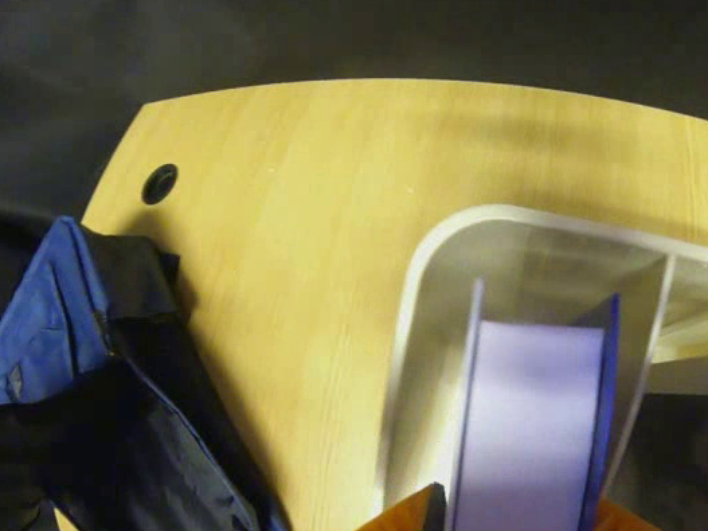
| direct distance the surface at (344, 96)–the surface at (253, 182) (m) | 0.132 |
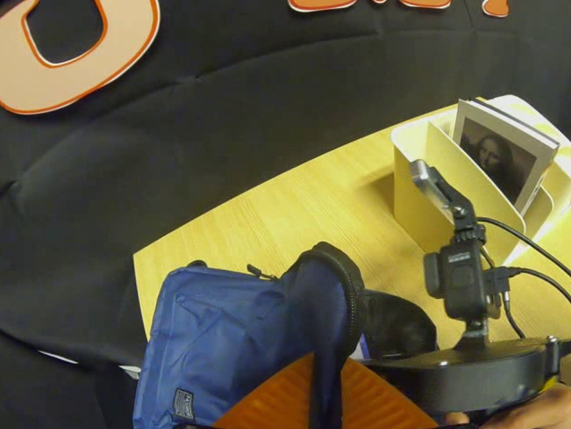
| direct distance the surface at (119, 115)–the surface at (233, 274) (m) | 0.341 |
